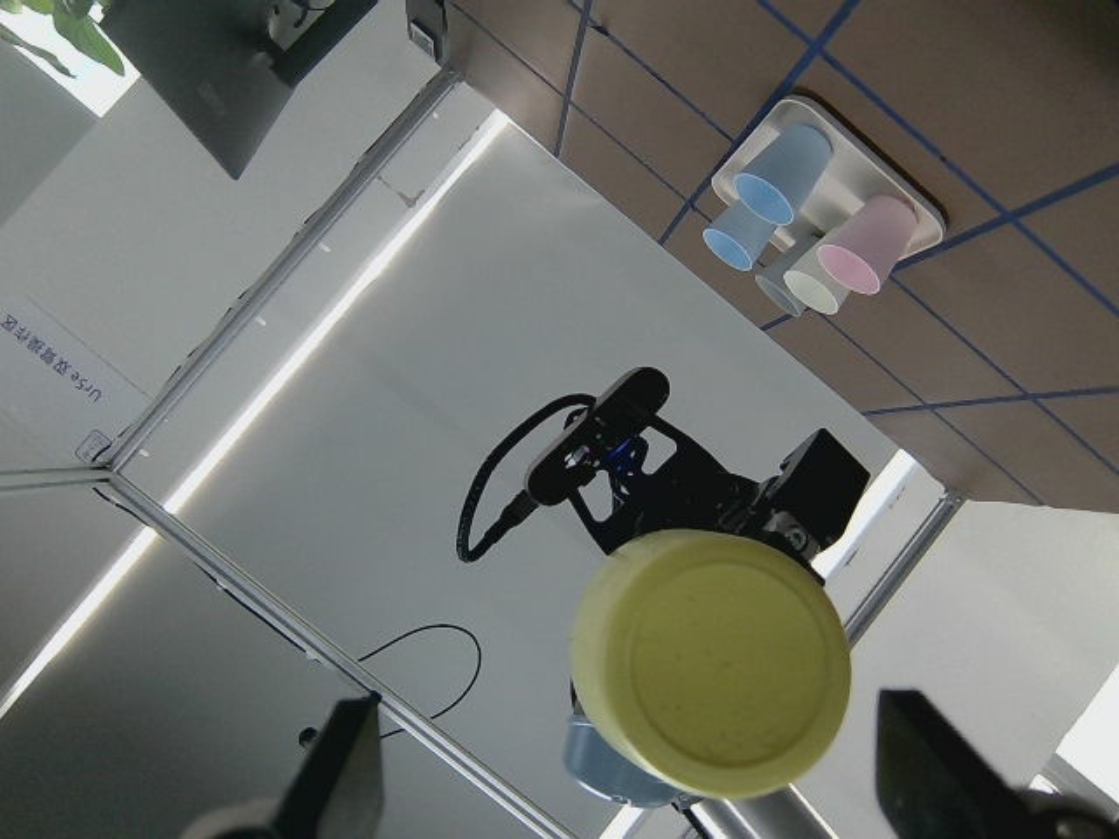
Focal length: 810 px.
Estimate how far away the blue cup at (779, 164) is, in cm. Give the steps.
True size ≈ 6.5 cm
Opposite edges: (764, 148), (808, 193)
Size in pixels = √((808 - 764)² + (193 - 148)²) = 63 px
Distance from the camera = focal length · true size / size in pixels = 810 · 6.5 / 63 = 83.6 cm
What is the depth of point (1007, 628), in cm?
262.1
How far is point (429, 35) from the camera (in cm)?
136.9
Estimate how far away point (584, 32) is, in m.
1.003
